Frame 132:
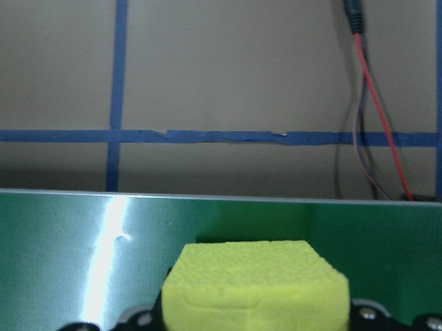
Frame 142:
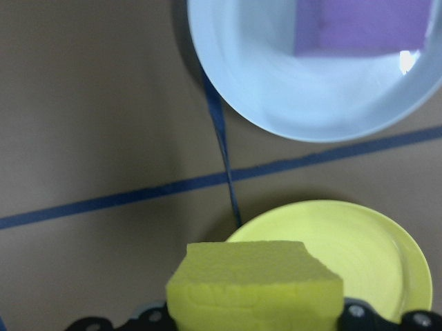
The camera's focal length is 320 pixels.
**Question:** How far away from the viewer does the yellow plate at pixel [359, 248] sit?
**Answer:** 26.7 centimeters

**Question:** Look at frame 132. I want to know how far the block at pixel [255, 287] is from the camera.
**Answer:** 11.1 centimeters

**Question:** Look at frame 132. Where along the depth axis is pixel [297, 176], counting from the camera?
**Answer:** 22.9 centimeters

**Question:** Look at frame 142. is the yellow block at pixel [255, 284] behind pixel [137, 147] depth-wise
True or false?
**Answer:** false

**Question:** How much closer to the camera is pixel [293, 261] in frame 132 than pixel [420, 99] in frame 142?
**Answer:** 9.4 centimeters

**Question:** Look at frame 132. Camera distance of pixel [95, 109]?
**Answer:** 25.3 centimeters

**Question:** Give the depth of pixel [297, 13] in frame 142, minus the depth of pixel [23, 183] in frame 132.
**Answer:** -3.9 centimeters

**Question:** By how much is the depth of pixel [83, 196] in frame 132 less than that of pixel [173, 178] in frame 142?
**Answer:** 8.1 centimeters

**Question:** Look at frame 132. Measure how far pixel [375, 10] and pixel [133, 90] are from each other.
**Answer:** 18.7 centimeters

